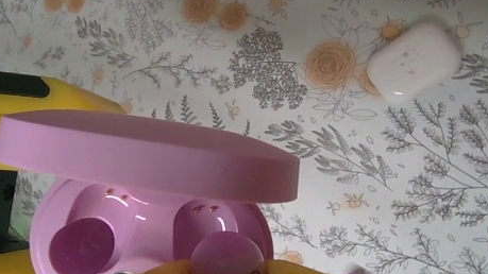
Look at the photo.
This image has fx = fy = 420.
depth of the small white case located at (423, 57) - 29.0 cm.
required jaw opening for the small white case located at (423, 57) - 4.2 cm.
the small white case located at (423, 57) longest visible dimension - 6.0 cm.
